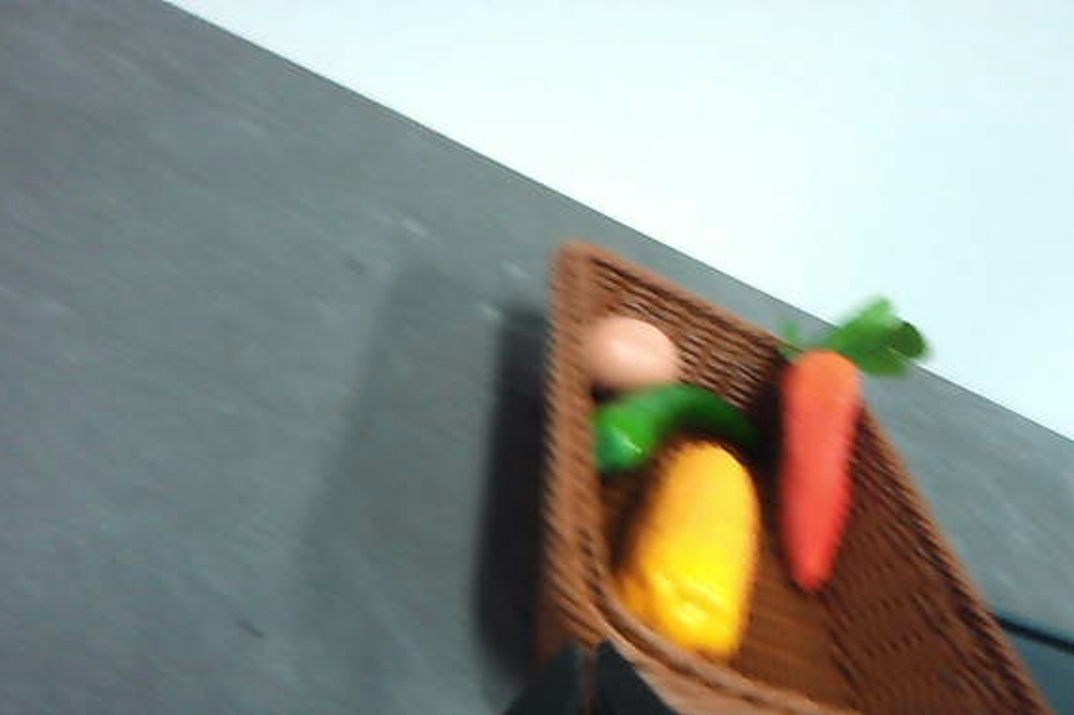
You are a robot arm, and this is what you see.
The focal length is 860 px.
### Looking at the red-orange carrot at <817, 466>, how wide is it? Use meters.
0.034m

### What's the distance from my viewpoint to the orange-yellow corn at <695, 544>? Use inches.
11.6in

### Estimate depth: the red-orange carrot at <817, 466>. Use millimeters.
425mm

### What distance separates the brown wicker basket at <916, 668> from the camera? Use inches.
13.6in

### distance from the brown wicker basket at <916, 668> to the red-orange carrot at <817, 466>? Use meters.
0.114m

